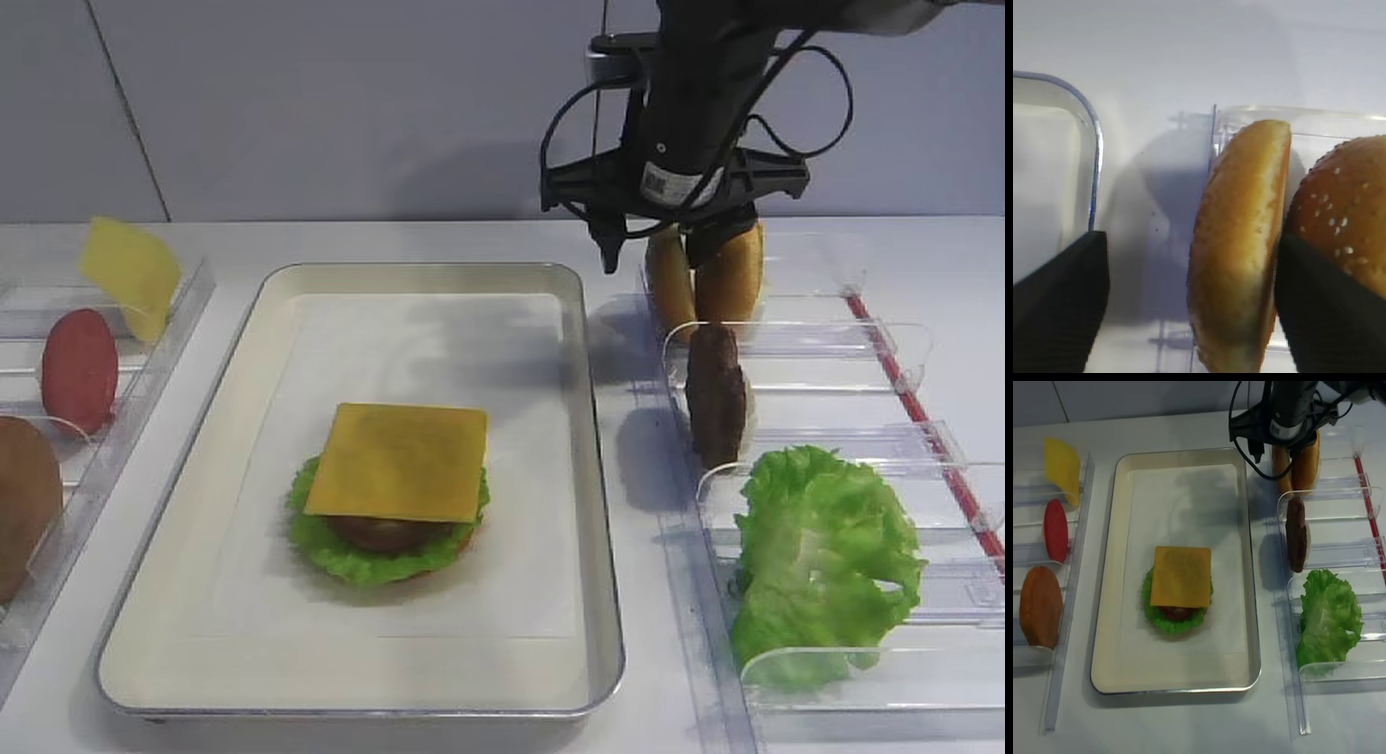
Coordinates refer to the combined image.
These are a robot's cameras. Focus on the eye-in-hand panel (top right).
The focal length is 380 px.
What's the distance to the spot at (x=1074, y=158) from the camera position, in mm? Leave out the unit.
192
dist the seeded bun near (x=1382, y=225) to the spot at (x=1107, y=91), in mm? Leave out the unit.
142
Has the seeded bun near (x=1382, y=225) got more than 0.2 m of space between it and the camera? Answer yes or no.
No.
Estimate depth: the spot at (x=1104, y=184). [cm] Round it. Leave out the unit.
19
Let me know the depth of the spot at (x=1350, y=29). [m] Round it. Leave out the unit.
0.19
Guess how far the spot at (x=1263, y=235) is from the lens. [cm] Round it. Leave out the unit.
10
